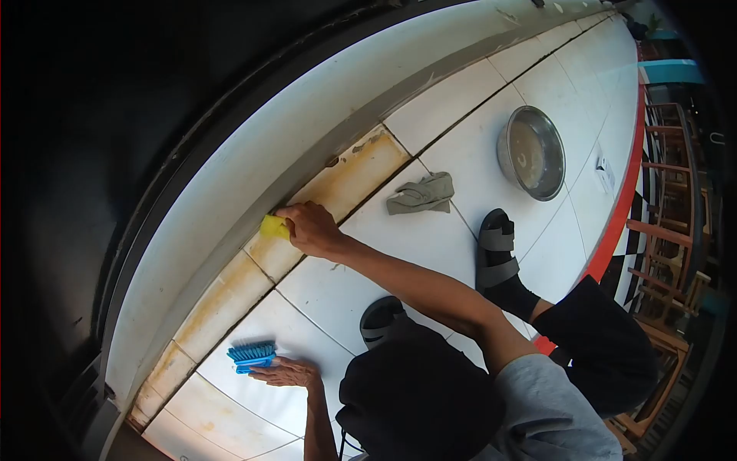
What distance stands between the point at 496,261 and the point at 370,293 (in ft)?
0.952

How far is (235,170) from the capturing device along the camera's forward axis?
223 millimetres

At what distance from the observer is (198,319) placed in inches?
17.66

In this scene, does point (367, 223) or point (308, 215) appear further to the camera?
point (367, 223)

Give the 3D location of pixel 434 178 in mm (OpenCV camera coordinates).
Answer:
(117, -114, 446)

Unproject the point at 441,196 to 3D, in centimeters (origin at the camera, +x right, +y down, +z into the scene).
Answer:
(12.8, -7.8, 44.0)

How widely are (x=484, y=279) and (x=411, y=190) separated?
10.46 inches

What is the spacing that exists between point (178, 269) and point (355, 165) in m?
0.372

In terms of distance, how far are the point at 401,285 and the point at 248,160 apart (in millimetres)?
250

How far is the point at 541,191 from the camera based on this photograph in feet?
1.579

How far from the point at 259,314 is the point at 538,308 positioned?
602 mm

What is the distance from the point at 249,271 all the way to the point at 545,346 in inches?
37.42

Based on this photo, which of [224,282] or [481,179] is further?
[481,179]

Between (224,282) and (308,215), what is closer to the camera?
(308,215)

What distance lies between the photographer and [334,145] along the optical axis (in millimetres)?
448

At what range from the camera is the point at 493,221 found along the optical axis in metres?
0.448

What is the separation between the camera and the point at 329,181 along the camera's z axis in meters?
0.463

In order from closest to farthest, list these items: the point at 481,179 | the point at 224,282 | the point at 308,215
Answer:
the point at 308,215
the point at 224,282
the point at 481,179

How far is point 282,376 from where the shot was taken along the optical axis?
451 mm

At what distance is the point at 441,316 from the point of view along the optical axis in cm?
31.8

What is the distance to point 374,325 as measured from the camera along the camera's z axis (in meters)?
0.472

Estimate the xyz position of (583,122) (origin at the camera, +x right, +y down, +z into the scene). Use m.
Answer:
(0.804, -0.441, 0.555)

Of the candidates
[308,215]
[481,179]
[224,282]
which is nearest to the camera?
[308,215]
